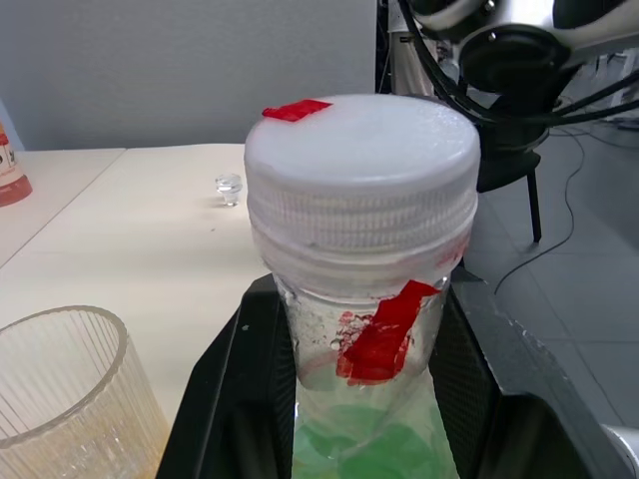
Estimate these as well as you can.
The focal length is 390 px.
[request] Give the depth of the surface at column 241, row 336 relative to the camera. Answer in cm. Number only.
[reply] 6.3
